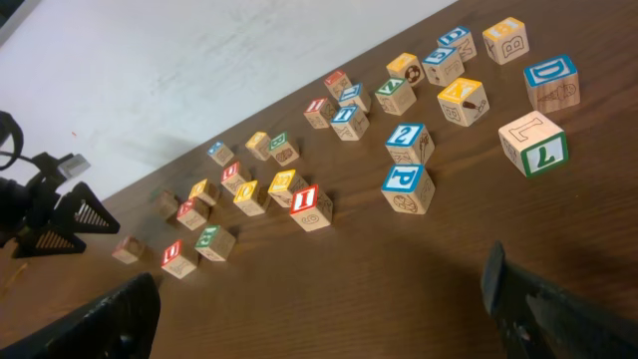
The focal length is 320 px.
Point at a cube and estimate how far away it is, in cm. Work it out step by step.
Pixel: (409, 185)
Endpoints: (382, 189), (434, 189)
Apparent size = 434 − 382 = 52 px
Physical size ≈ 4.4 cm
Distance from the camera = focal length × physical size / apparent size = 320 × 4.4 / 52 = 27.1 cm
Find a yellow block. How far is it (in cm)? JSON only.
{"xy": [510, 24], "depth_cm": 32.5}
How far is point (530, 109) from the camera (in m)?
0.281
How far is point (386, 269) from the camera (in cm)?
25.4
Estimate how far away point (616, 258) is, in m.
0.179
